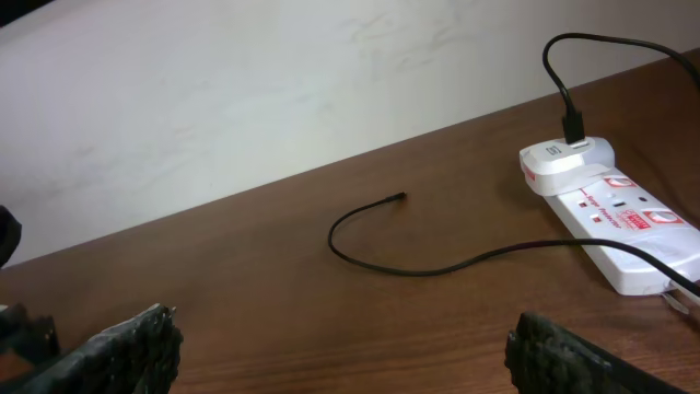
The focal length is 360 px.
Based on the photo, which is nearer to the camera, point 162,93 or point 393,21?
point 393,21

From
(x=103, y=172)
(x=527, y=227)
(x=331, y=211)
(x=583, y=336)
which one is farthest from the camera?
(x=103, y=172)

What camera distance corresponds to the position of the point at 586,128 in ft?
1.463

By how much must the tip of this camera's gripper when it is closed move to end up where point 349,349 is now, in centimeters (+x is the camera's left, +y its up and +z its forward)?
(-0.2, -9.3, 19.9)

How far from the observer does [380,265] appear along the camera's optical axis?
1.207 feet

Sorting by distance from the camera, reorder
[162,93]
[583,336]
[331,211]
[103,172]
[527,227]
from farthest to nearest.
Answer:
[103,172] > [162,93] > [331,211] > [527,227] > [583,336]

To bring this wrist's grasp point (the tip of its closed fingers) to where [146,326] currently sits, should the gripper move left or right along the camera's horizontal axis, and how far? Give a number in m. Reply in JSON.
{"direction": "left", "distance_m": 0.046}

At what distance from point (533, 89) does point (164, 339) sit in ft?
2.028

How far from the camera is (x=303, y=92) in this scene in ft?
1.895

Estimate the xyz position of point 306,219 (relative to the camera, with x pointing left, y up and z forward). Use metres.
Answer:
(0.057, -0.033, 0.504)

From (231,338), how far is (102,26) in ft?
1.690

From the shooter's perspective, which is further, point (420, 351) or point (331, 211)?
point (331, 211)

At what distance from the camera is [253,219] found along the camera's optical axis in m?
0.564

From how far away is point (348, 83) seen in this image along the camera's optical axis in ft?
1.863

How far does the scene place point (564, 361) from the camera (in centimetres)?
7.3

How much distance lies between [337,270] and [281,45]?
361 mm

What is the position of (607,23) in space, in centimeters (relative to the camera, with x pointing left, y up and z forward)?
(-37.8, 25.0, 50.9)

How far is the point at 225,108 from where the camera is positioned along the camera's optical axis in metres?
0.597

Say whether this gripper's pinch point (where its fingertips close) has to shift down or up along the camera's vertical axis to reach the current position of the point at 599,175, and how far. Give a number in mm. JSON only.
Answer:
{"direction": "up", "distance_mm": 53}

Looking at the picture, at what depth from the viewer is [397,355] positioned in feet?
0.900

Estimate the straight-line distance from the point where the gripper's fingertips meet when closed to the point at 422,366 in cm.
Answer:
19.6

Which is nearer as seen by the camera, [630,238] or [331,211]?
[630,238]

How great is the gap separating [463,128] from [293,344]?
0.419 metres

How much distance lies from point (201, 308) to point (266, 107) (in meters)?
0.333

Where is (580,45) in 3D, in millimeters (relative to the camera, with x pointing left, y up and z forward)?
(-349, 225, 526)

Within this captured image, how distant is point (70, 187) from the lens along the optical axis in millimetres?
688

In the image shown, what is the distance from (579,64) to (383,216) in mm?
398
